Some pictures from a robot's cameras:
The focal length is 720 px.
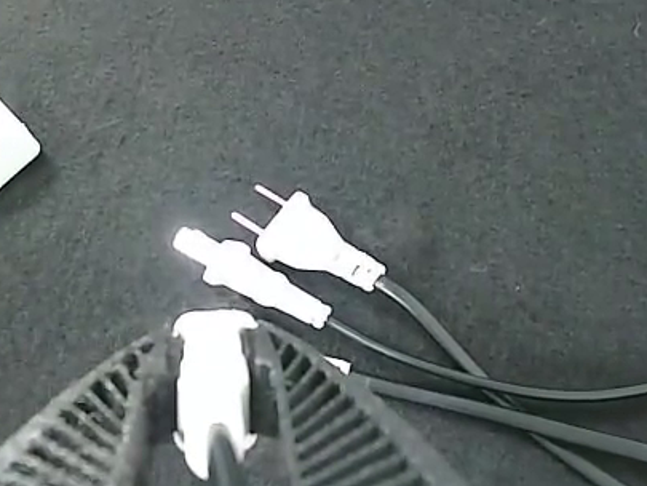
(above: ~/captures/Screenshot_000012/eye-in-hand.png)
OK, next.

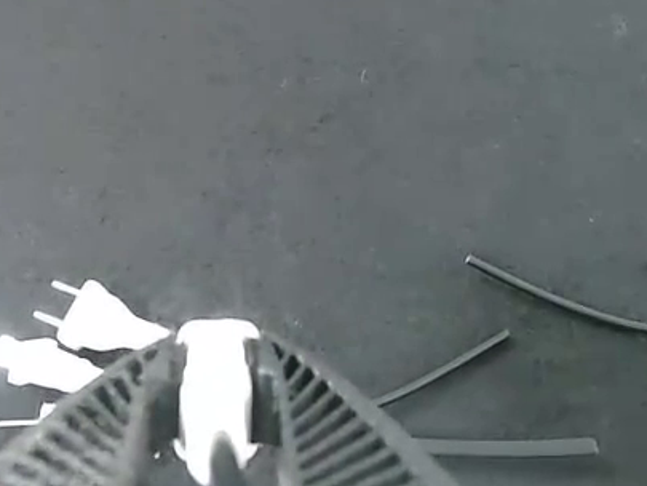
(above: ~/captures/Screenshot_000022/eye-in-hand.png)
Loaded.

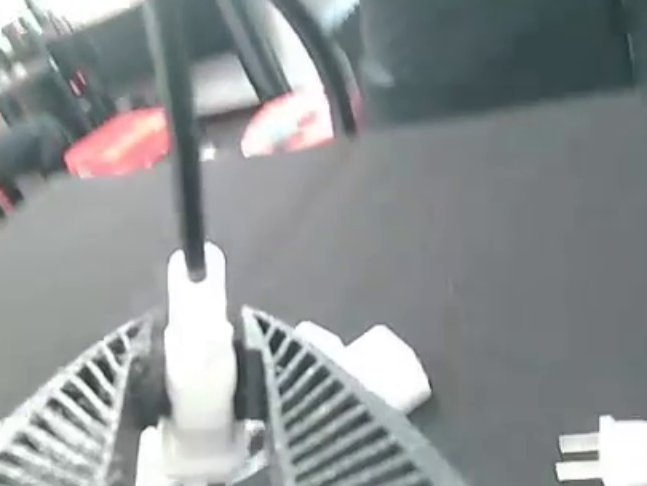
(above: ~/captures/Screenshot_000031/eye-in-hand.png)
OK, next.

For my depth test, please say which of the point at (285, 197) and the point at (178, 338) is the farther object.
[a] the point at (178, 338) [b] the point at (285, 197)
b
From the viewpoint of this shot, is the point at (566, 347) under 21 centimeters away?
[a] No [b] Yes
a
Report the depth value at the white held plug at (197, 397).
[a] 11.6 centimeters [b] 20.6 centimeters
a
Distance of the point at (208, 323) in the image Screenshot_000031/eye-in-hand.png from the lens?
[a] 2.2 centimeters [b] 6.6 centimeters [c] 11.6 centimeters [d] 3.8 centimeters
c
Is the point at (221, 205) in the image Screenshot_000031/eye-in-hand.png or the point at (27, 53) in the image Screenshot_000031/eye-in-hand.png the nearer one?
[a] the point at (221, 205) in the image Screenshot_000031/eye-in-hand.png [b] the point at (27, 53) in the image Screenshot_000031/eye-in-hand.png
a
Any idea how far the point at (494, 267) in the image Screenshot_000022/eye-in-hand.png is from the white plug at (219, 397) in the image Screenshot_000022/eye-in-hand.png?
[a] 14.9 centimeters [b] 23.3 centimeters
a
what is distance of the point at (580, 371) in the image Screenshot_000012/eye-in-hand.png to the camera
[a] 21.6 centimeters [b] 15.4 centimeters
a
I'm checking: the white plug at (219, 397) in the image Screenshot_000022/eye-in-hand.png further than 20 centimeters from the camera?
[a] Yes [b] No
b
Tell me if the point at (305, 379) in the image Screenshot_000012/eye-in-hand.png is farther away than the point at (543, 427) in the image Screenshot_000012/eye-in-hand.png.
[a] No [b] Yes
a
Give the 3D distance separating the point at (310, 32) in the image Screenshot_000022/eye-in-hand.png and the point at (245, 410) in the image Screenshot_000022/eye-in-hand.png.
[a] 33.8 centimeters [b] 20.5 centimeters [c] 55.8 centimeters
b
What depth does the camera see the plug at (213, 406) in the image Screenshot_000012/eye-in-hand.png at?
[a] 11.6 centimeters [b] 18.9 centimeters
a
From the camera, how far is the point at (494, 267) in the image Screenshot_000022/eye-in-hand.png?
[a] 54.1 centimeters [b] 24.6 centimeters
b
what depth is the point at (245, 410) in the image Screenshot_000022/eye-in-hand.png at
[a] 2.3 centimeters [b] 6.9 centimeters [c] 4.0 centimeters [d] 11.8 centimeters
d
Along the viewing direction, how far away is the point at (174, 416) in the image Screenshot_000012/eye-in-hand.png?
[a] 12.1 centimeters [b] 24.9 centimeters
a
